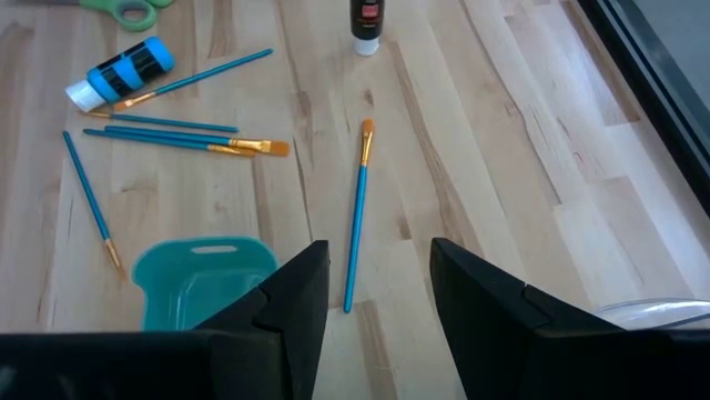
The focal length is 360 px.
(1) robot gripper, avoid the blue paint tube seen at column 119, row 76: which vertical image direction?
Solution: Down.
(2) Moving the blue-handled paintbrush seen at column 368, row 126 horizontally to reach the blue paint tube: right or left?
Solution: Left.
